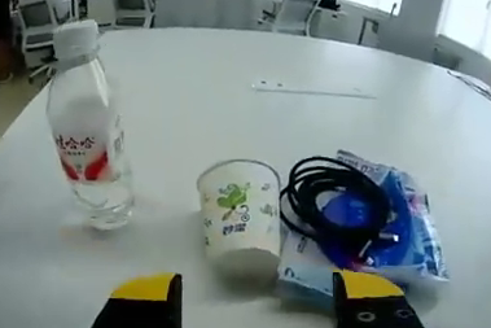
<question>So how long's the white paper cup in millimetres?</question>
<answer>93</answer>
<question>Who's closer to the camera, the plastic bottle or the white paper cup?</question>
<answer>plastic bottle</answer>
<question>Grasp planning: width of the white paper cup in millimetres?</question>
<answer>57</answer>
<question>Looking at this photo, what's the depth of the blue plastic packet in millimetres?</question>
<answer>196</answer>
